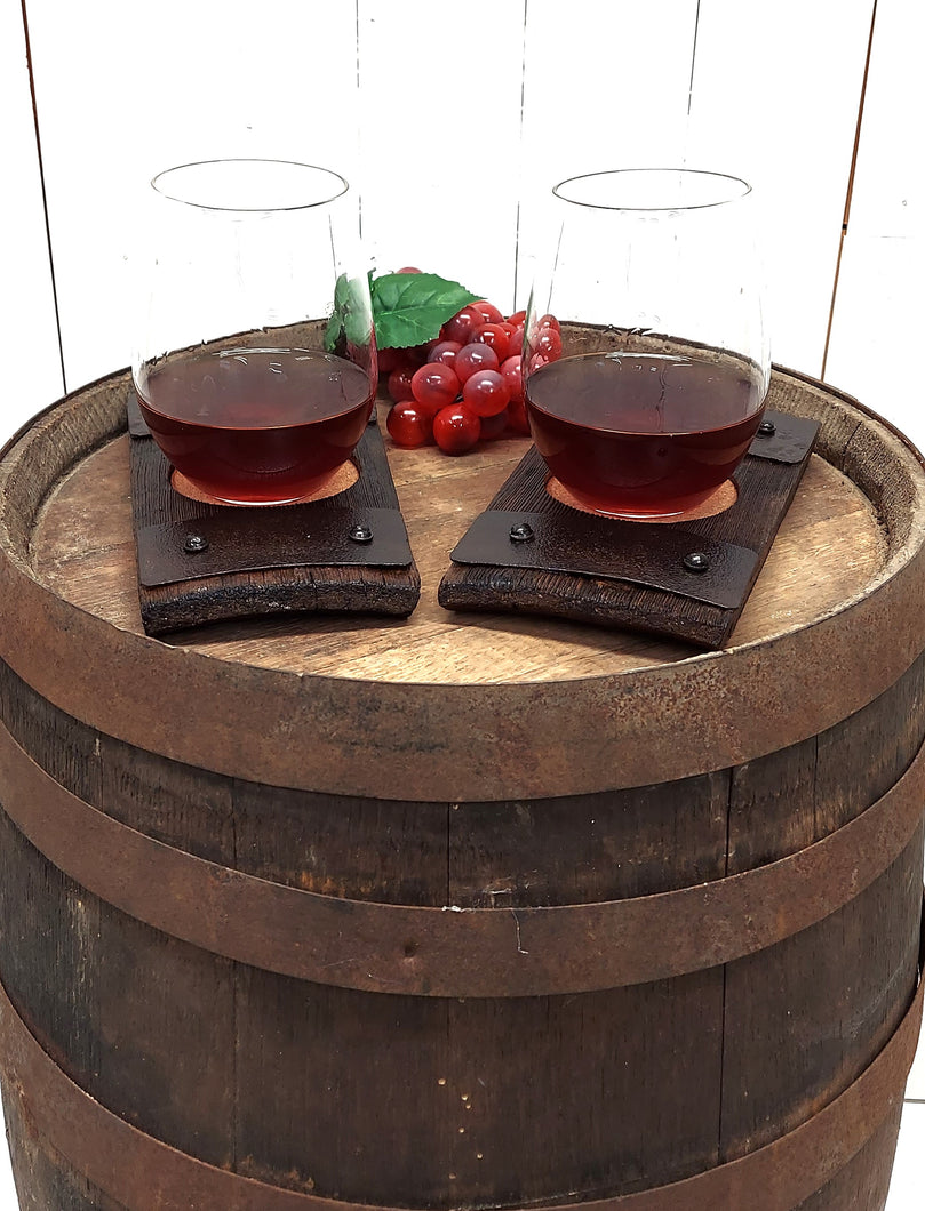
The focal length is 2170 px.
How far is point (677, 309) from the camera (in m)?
0.81
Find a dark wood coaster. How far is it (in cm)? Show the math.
Position in the image: (631, 553)
Edges: (443, 583), (781, 518)
Size in pixels = sqrt((781 - 443)^2 + (583 - 518)^2) = 344 px
Physical size: about 12.2 cm
Distance from the camera = focal length * physical size / size in pixels = 2170 * 12.2 / 344 = 77.0 cm
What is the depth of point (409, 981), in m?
0.72
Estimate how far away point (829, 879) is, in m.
0.75
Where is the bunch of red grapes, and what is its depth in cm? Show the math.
Position in the image: (464, 379)
Edges: (387, 427), (557, 321)
Size in pixels = sqrt((557 - 387)^2 + (427 - 321)^2) = 200 px
Physical size: about 8.3 cm
Distance from the camera = focal length * physical size / size in pixels = 2170 * 8.3 / 200 = 90.1 cm
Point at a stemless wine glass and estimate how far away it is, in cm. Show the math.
Position in the image: (256, 328)
Edges: (248, 159), (261, 503)
Size in pixels = sqrt((261 - 248)^2 + (503 - 159)^2) = 344 px
Physical size: about 12.7 cm
Distance from the camera = focal length * physical size / size in pixels = 2170 * 12.7 / 344 = 80.1 cm
